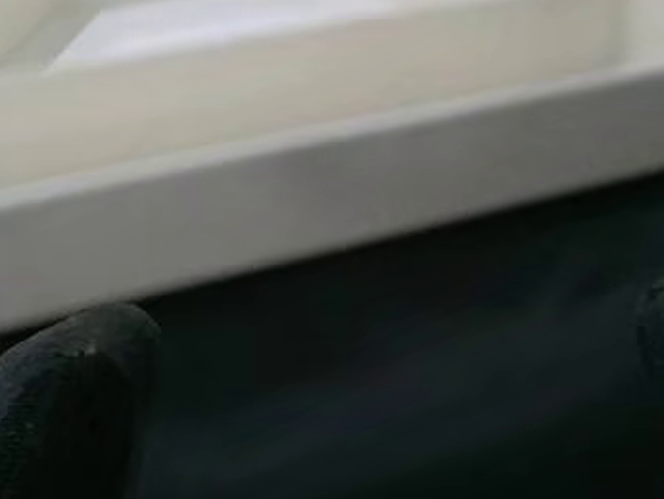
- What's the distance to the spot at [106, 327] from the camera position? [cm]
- The spot at [106, 327] sits about 8.6 centimeters away.
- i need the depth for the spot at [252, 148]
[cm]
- Close to 15.7 centimeters.
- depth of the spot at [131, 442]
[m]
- Maybe 0.085 meters.
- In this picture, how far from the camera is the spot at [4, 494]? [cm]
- About 6.5 centimeters.
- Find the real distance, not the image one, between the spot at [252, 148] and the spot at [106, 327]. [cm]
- Estimated: 7.7 centimeters.
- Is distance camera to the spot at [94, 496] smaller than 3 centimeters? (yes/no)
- No
